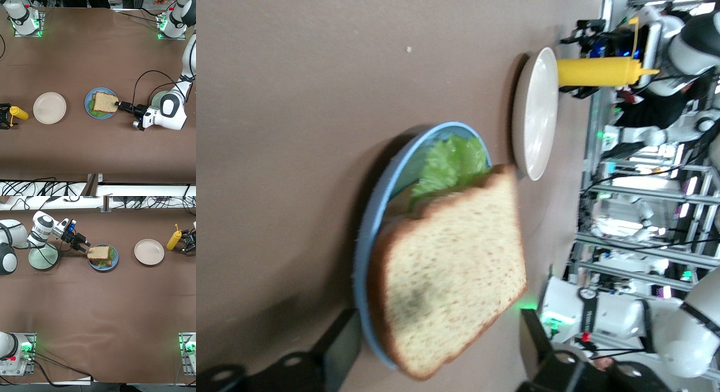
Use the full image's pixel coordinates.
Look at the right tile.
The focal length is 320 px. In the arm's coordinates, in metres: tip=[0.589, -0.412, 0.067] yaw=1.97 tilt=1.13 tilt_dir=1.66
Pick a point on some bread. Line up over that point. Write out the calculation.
Bread: pixel (454, 277)
Going straight down, the gripper lands at: (394, 303)
Error right in the image ≈ 0.048 m
Error up in the image ≈ -0.009 m (as if seen from straight overhead; perspective puts the point's pixel above the landing spot)
Image right, in the arm's axes = (cos(yaw), sin(yaw)) = (cos(1.97), sin(1.97)) = (-0.389, 0.921)
Image up, in the arm's axes = (-sin(yaw), cos(yaw)) = (-0.921, -0.389)
Move = error right × image right + error up × image up = 0.048 × (-0.389, 0.921) + (-0.009) × (-0.921, -0.389) = (-0.010, 0.048) m
New position = tip + move = (0.589, -0.412) + (-0.010, 0.048) = (0.579, -0.364) m
Length of the move = √((-0.010)² + 0.048²) = 0.049 m
Lined up already (within 0.02 m)? 0.049 ≥ 0.02, so no
